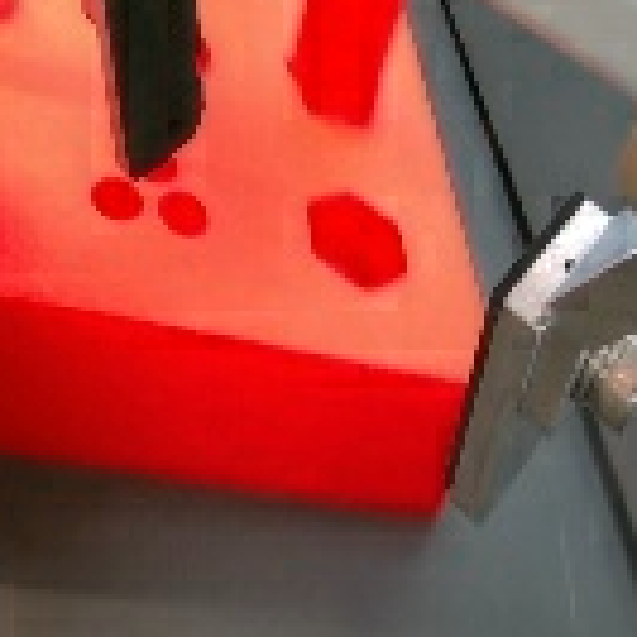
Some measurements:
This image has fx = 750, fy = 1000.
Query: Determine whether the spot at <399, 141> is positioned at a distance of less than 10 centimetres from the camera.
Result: No
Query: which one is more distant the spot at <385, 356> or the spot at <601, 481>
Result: The spot at <601, 481>
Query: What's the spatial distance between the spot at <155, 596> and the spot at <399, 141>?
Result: 15.8 centimetres
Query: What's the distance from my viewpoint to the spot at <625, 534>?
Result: 28.1 centimetres
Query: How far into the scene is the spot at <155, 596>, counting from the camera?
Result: 21.0 centimetres
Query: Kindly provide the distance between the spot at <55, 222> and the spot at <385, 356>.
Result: 9.9 centimetres
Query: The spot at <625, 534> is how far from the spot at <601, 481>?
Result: 1.9 centimetres
